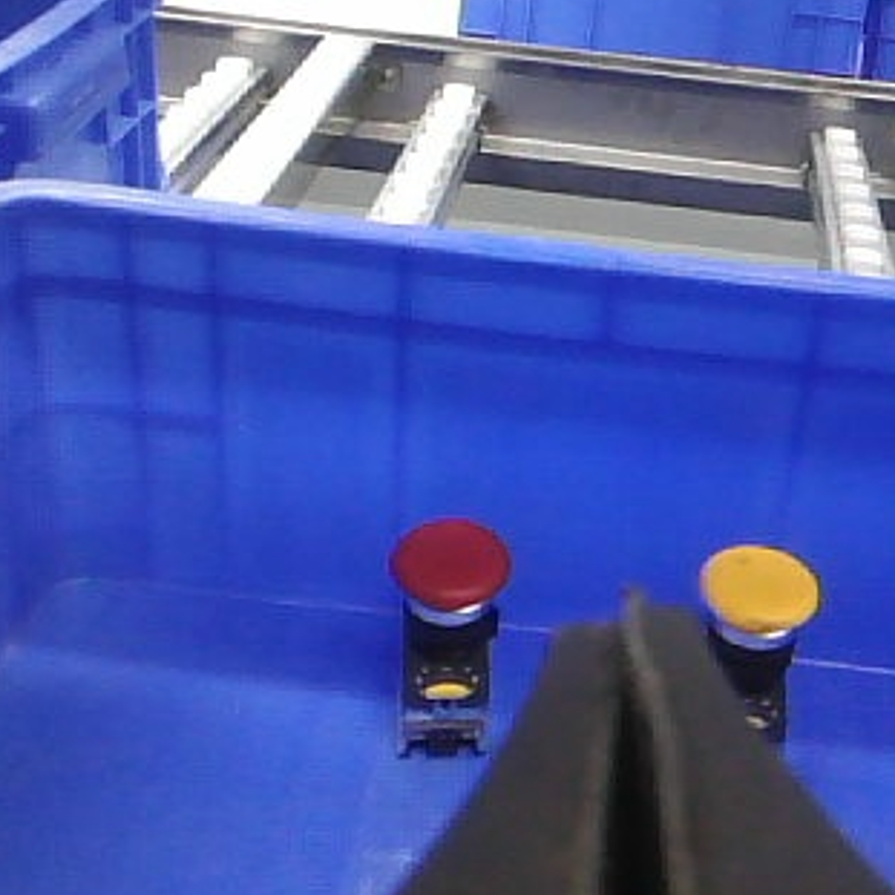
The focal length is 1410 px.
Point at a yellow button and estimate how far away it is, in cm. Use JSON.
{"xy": [758, 585], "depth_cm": 43.7}
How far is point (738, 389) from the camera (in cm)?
46.3
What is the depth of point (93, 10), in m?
0.618
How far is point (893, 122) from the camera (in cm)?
101.7
